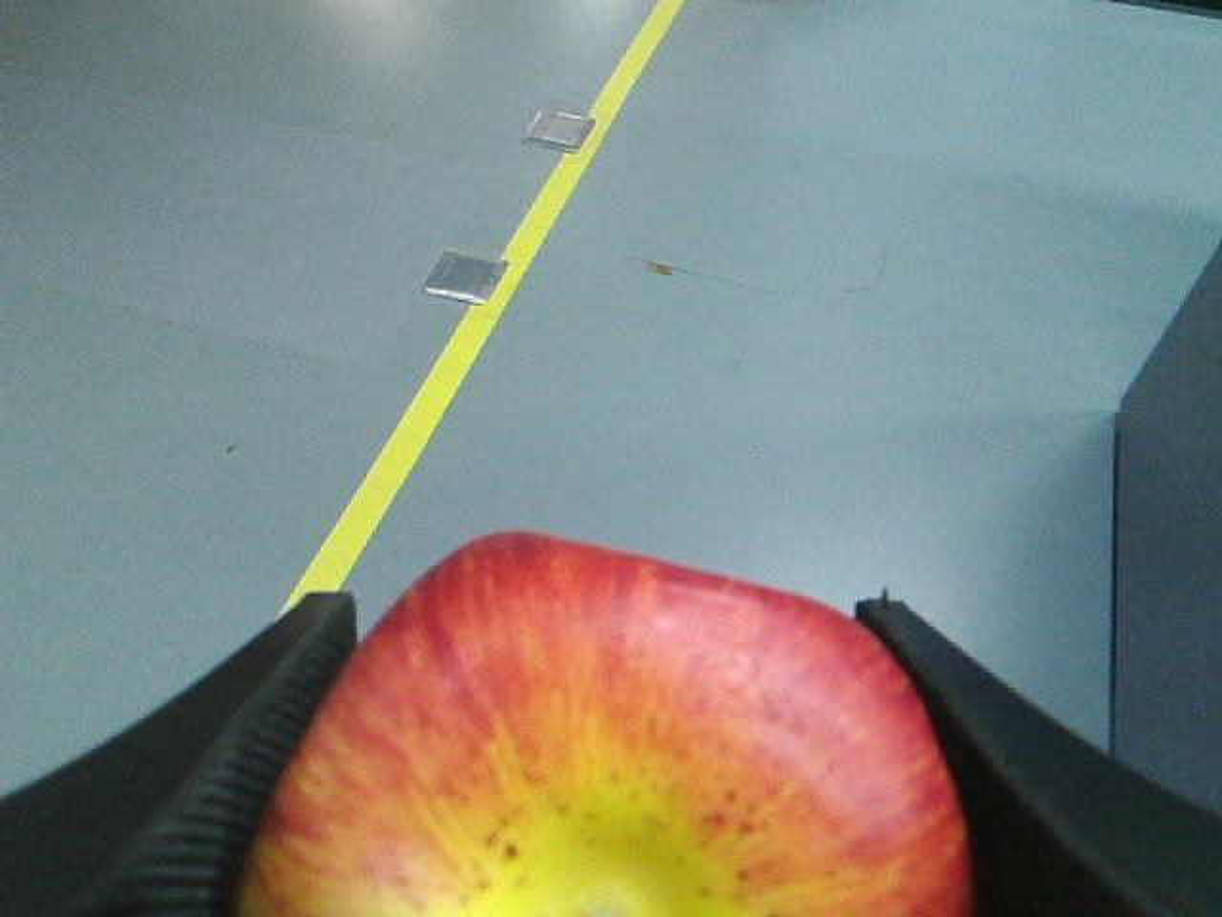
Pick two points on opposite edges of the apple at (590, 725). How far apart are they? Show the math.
Physical size ≈ 6.3 cm
Edge pixels: (312, 725), (928, 725)
Size in the image = 928 − 312 = 616 px
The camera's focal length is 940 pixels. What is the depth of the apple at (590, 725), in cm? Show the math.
Depth = focal length × physical size / size in the image = 940 × 6.3 / 616 = 9.6 cm
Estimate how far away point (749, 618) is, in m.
0.10
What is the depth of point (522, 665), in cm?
9.6
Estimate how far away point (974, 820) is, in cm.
9.2
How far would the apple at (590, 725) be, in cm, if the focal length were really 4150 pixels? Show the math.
Depth = focal length × physical size / size in the image = 4150 × 6.3 / 616 = 42.4 cm
